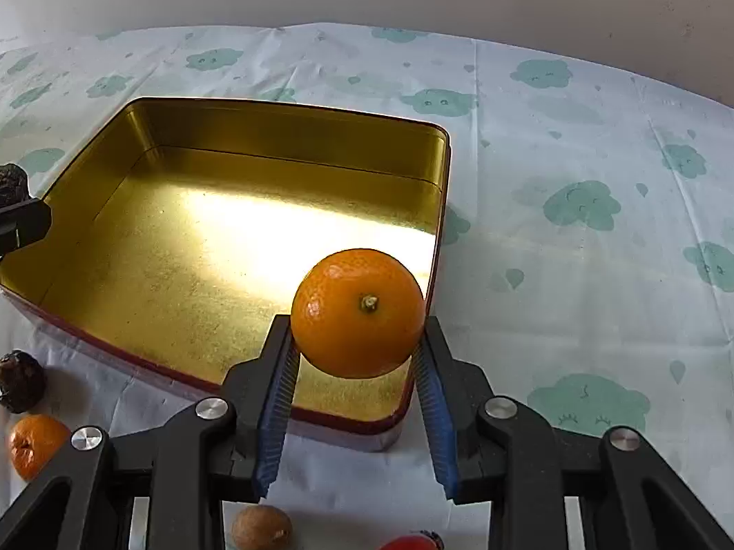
How far should the jaws open to grab the orange located at <359, 313>?
Around 33mm
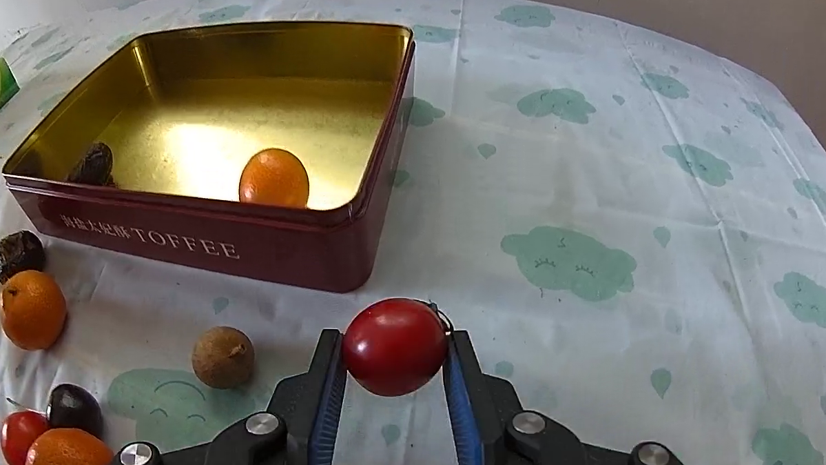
How far should the jaws open to grab the red tomato located at <394, 344>?
Around 28mm
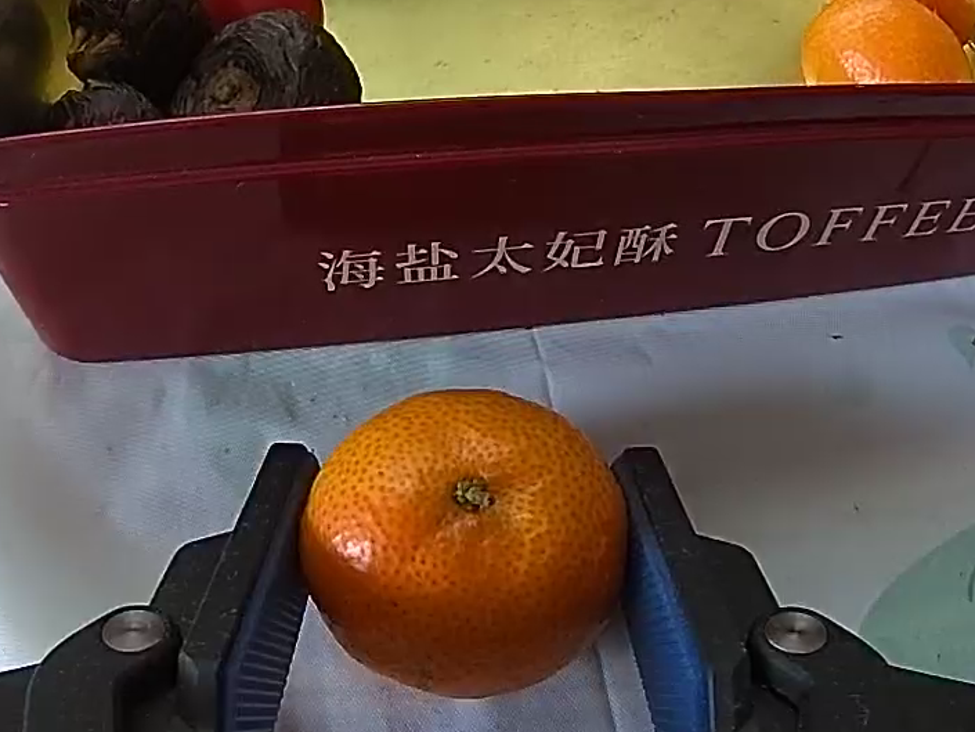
How far should the jaws open to grab the tangerine located at <466, 520>?
Around 40mm
